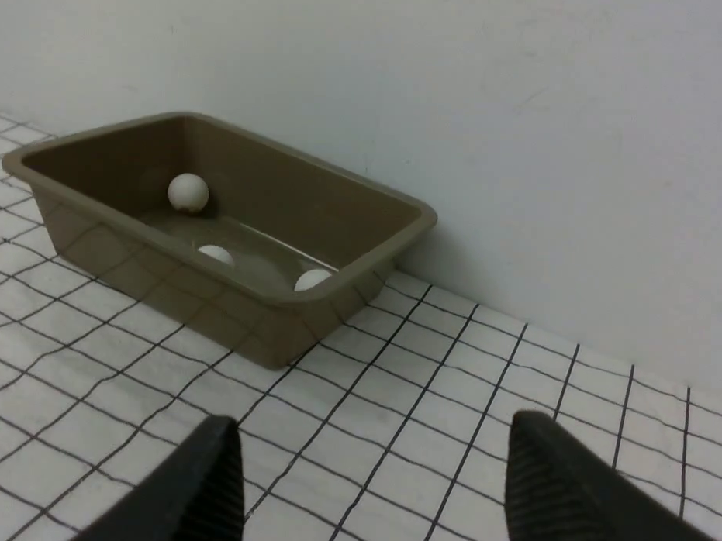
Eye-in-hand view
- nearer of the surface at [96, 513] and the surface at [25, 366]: surface at [96, 513]
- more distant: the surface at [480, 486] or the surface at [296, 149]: surface at [296, 149]
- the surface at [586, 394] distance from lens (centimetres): 57
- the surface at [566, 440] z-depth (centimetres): 10
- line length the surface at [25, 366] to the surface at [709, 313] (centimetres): 52
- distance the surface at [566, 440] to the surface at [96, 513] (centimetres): 36
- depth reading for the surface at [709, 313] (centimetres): 57
